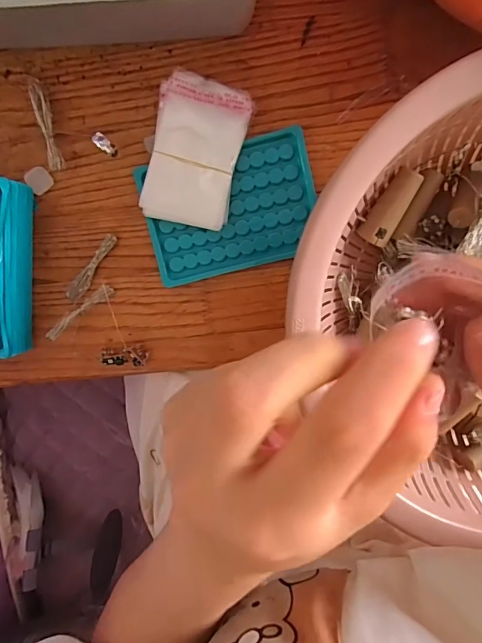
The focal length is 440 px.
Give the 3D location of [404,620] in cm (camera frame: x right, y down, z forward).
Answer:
(7.5, 13.8, 20.4)

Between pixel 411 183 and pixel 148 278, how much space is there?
20.9 centimetres

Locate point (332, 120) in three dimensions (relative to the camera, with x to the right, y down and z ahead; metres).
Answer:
(0.071, -0.154, 0.339)

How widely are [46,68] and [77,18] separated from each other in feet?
0.168

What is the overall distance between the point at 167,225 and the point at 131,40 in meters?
0.141

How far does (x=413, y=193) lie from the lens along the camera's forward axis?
0.936 ft

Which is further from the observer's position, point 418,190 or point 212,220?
point 212,220

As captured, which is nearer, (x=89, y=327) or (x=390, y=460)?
(x=390, y=460)

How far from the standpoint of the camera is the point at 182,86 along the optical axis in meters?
0.330

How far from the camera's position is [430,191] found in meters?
0.293

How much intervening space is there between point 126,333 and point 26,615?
37.4 centimetres

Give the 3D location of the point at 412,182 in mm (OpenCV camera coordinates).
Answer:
(109, -88, 281)

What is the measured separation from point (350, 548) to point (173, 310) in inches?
8.58

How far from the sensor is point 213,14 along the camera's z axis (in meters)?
0.322

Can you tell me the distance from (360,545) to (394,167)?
0.825 feet

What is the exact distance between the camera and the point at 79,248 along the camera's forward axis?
1.187 ft

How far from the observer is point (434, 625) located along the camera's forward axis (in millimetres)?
216

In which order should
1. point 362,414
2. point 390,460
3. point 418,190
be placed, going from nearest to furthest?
point 362,414
point 390,460
point 418,190

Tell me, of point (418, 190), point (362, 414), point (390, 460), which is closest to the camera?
point (362, 414)

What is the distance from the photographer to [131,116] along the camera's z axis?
13.70 inches

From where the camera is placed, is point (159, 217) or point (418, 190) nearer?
point (418, 190)

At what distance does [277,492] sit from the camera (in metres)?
0.113

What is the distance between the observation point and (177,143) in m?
0.330
